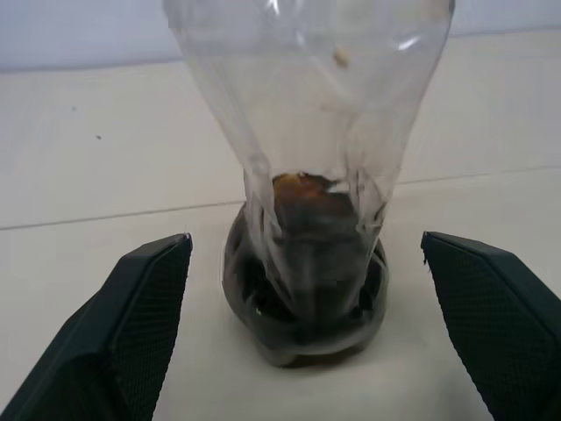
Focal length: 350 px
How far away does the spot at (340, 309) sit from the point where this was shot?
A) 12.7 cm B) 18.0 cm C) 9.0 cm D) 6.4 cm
C
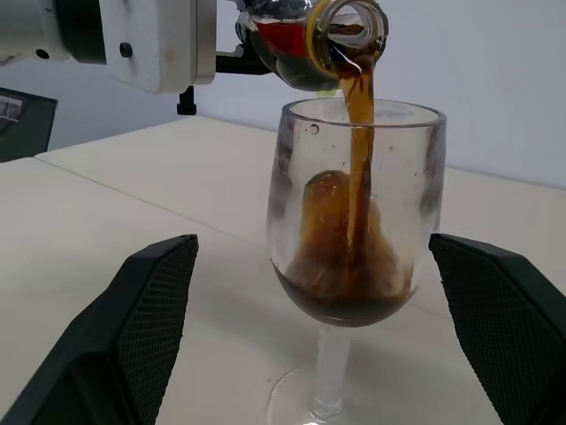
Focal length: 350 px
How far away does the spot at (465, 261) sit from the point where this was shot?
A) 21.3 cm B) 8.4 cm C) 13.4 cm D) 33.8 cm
B
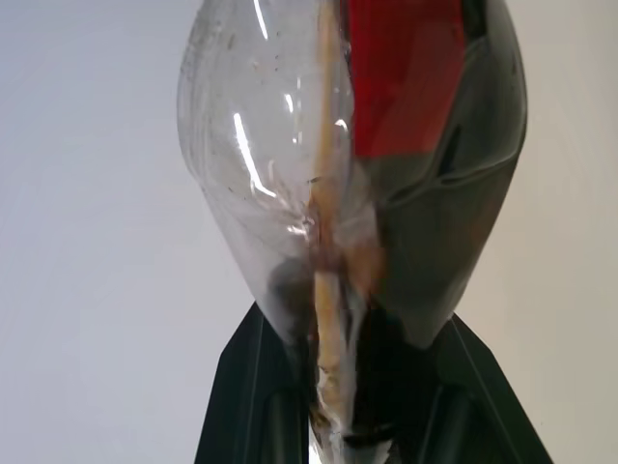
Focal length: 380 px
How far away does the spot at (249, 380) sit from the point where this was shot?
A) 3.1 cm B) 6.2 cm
B
